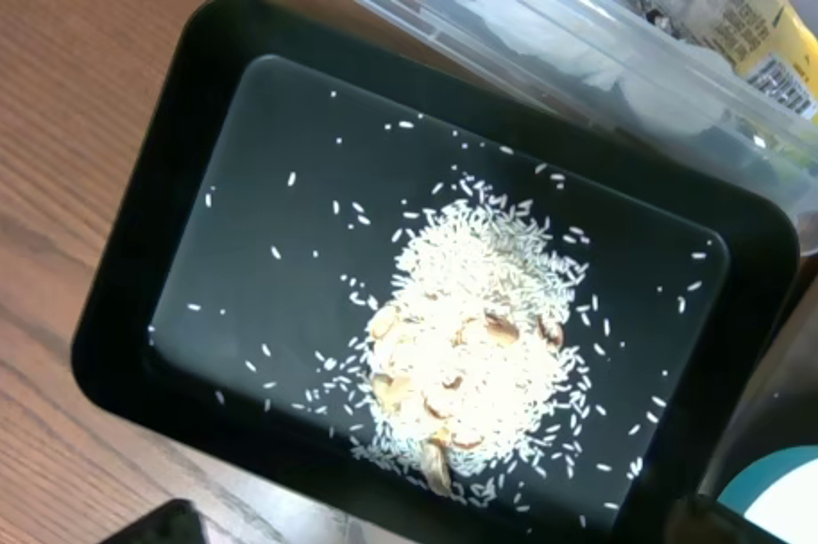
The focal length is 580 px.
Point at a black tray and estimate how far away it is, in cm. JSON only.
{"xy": [235, 136], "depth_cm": 28.0}
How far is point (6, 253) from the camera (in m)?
0.293
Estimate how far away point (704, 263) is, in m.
0.273
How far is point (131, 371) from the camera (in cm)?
28.1
